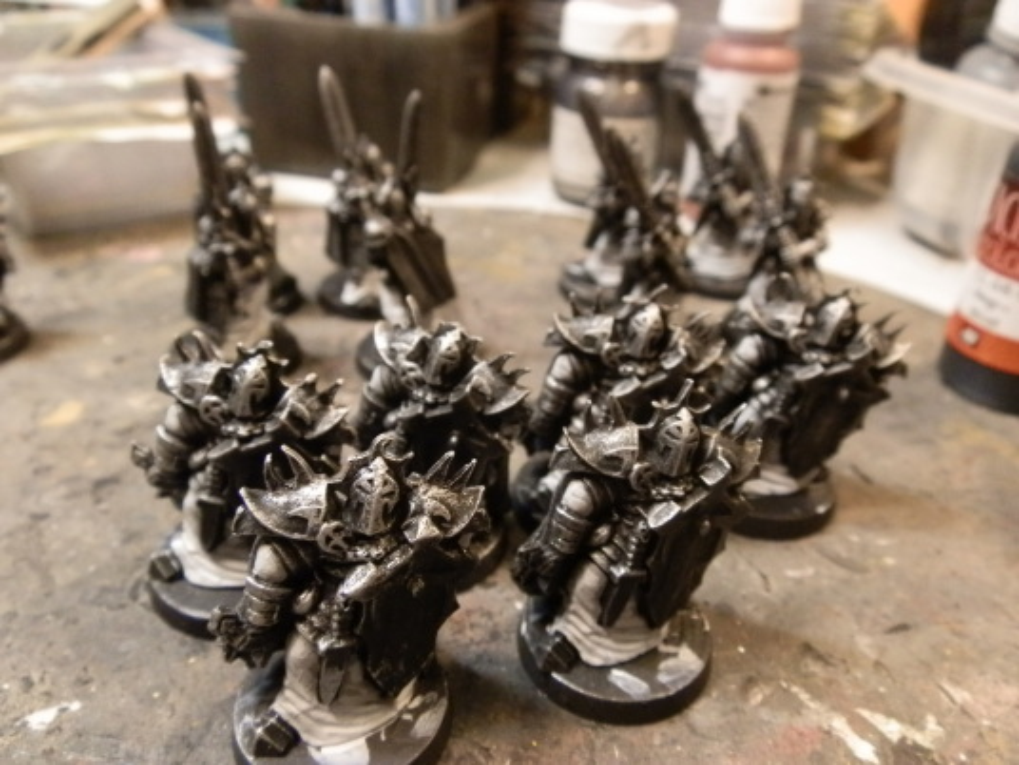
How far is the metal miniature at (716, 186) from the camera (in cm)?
17.7
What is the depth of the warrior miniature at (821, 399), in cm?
12.0
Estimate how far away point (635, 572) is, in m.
0.081
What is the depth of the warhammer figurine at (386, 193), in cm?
15.8
